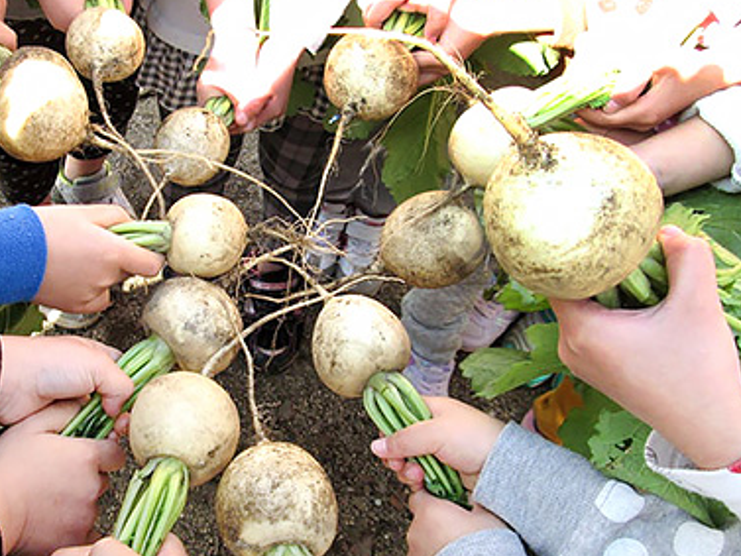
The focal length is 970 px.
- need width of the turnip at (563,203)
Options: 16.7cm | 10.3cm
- 10.3cm
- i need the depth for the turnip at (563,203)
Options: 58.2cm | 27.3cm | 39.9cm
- 58.2cm
